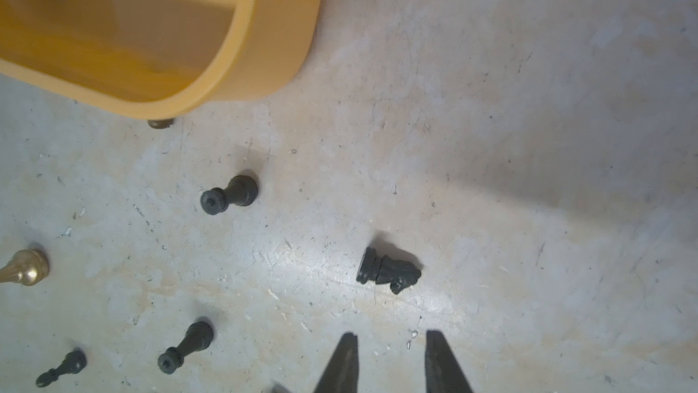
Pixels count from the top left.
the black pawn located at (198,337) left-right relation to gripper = left
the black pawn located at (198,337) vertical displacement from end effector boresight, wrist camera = down by 90mm
